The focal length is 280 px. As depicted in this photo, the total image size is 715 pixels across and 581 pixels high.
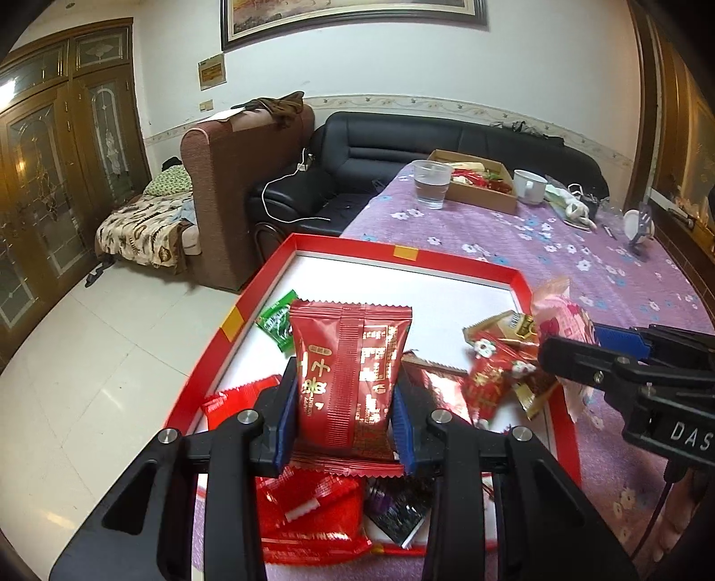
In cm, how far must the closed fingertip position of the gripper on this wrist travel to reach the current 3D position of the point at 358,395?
3.5

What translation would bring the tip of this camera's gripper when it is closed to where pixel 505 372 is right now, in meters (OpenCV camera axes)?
(0.104, 0.016, 0.021)

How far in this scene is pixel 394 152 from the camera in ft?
4.599

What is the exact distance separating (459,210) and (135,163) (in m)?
3.264

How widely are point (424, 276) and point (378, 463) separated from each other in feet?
0.750

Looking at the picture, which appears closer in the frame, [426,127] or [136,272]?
[426,127]

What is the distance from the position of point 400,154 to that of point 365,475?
1.587 meters

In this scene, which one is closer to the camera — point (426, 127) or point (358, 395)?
point (358, 395)

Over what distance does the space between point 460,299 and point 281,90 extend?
207.5cm

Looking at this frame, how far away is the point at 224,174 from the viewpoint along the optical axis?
1.080 meters

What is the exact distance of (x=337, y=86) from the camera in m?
1.477

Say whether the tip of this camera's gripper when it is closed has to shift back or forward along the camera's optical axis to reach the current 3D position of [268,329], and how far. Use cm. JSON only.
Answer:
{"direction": "forward", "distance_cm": 8.3}

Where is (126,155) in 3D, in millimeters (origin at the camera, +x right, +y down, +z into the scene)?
(-2320, -1478, 1972)

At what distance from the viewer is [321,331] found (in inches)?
4.43

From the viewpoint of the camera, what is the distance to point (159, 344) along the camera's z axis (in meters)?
1.197

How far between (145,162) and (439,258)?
3.373 m

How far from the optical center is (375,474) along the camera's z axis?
9.0cm

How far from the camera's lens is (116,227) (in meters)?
1.531

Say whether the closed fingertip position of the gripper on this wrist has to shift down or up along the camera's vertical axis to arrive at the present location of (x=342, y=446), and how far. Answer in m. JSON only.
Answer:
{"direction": "down", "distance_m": 0.021}

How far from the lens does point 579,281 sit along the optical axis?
0.289m

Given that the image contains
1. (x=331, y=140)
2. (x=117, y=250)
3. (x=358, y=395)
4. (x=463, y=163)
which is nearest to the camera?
(x=358, y=395)

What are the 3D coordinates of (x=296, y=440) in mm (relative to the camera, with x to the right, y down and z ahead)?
(-18, 55, 93)

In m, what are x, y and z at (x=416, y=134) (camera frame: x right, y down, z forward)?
(0.406, -0.895, 1.332)

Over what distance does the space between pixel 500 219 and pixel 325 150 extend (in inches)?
52.81

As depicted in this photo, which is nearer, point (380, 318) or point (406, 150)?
point (380, 318)

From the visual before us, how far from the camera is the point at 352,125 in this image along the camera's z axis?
1.432 meters

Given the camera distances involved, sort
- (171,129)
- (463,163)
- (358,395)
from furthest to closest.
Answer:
(171,129)
(463,163)
(358,395)
